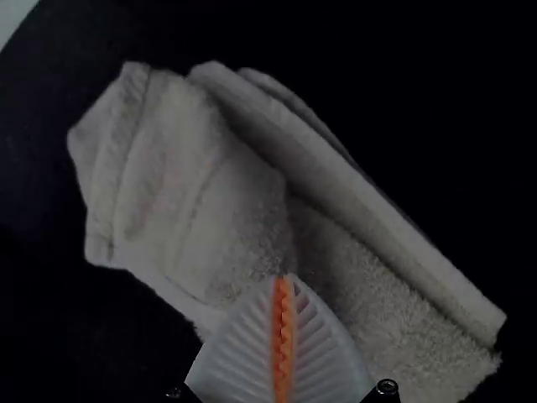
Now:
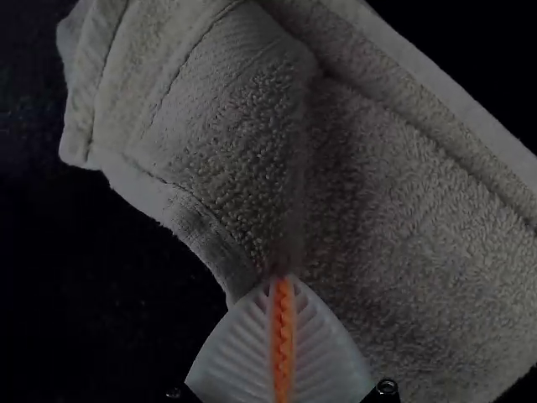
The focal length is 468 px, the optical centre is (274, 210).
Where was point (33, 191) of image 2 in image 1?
[47, 263]
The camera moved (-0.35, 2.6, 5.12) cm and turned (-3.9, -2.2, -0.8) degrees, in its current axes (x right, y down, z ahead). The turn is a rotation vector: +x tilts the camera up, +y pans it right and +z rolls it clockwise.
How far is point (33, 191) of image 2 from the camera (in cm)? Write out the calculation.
In image 1: (47, 263)
Lens distortion: too large to triangulate
Estimated depth ≈ 24.0 cm
